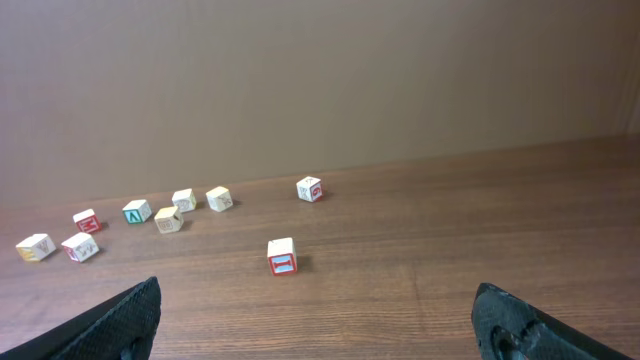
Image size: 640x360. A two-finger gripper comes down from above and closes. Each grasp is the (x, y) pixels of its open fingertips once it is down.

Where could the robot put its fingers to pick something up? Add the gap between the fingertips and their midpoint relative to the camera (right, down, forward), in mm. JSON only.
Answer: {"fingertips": [[291, 194], [328, 195]], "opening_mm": 65, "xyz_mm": [-12, 27, 539]}

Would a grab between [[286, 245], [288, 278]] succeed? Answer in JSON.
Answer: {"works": true}

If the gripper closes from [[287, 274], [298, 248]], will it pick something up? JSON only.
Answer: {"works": true}

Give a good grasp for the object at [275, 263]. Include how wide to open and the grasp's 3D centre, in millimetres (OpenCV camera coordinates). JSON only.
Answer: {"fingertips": [[263, 263], [306, 258]], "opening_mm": 53, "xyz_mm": [-39, 100, 397]}

